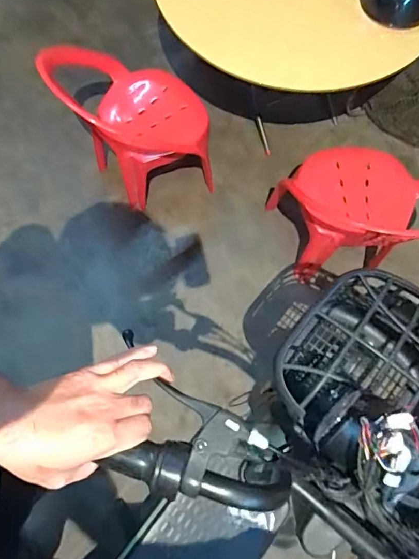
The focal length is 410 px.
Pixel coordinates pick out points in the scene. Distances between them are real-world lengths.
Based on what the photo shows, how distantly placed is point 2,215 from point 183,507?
1.227 meters

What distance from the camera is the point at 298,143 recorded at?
163.5 centimetres

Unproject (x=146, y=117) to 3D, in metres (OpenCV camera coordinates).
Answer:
(-0.208, -0.536, 1.355)

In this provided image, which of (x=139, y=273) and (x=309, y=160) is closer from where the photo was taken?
(x=309, y=160)

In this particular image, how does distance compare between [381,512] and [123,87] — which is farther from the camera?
[123,87]

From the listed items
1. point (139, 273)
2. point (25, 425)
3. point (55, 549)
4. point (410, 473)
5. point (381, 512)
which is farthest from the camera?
point (139, 273)

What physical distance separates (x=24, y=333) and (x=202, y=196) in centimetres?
79.6

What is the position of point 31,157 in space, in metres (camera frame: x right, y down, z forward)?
(-0.688, -0.474, 1.575)

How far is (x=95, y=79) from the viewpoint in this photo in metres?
1.548

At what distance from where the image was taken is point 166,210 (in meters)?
1.543

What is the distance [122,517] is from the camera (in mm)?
1250

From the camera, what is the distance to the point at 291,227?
4.912 ft

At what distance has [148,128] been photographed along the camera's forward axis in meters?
1.359

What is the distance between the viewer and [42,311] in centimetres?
142.3

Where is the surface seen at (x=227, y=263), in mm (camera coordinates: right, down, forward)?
(66, -60, 1511)

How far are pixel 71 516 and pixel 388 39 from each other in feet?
5.722

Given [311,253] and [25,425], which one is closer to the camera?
[25,425]

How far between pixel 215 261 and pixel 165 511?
81.9 cm

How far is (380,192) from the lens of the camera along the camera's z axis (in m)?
1.303

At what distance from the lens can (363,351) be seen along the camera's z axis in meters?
0.888

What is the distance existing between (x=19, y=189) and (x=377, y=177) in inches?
50.87

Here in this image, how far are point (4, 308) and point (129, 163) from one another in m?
0.672

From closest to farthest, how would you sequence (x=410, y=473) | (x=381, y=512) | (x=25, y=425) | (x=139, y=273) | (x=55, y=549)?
1. (x=25, y=425)
2. (x=381, y=512)
3. (x=410, y=473)
4. (x=55, y=549)
5. (x=139, y=273)
